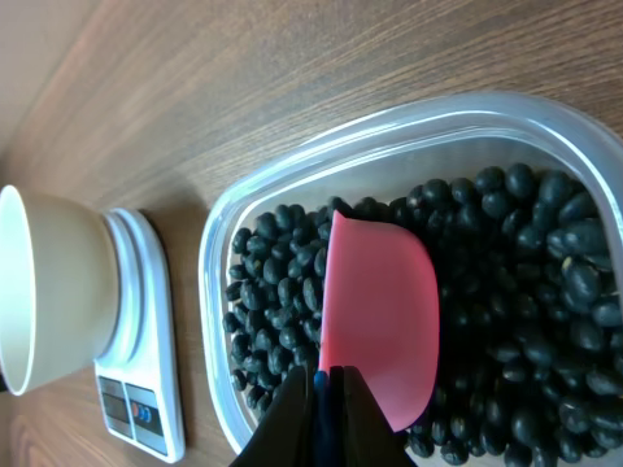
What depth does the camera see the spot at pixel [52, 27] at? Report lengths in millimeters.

Roughly 531 millimeters.

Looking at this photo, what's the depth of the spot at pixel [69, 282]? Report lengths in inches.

The depth is 11.9 inches.

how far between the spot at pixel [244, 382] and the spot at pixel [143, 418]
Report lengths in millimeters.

Just about 248 millimeters.

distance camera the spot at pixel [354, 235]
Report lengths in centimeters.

Maybe 12.5 centimeters.

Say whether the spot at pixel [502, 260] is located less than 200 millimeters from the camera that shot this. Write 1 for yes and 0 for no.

1

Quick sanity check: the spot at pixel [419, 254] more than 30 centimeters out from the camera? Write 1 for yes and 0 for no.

0

